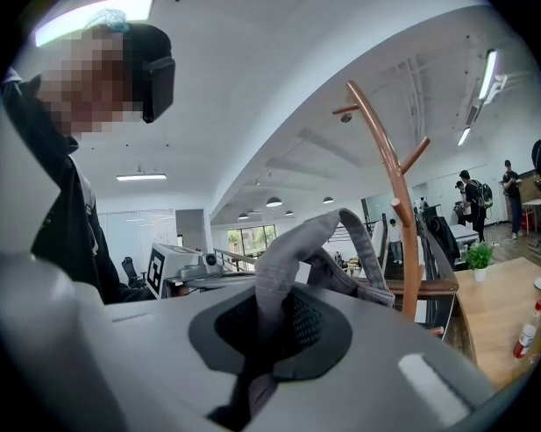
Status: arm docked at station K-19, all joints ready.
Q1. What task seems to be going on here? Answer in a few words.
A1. Handling a grey cloth item near a rack

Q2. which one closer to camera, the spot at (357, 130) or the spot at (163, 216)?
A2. the spot at (357, 130)

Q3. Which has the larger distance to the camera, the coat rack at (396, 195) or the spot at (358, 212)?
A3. the spot at (358, 212)

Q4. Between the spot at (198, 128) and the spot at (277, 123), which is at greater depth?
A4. the spot at (198, 128)

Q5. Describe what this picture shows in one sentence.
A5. A wide-angle view from a gripper shows a grey cloth item in front of a wooden coat rack, with a person in a headset on the left and other people in the background of a bright, white-walled room.

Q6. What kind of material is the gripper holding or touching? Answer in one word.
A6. Fabric

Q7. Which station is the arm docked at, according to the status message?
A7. Station K-19

